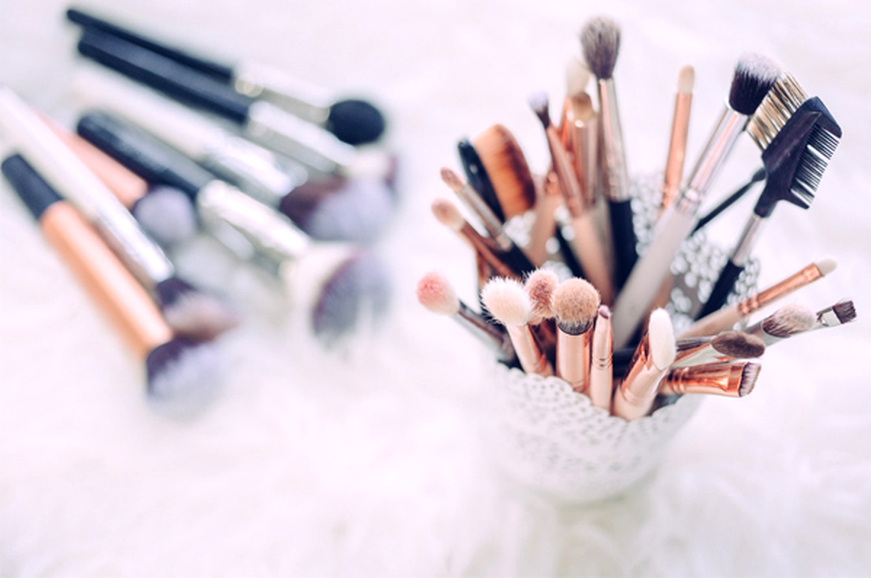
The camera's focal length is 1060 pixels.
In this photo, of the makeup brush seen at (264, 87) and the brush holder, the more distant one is the makeup brush.
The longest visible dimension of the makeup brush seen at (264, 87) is 17 centimetres.
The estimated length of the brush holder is 11 centimetres.
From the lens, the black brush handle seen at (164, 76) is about 56 centimetres away.
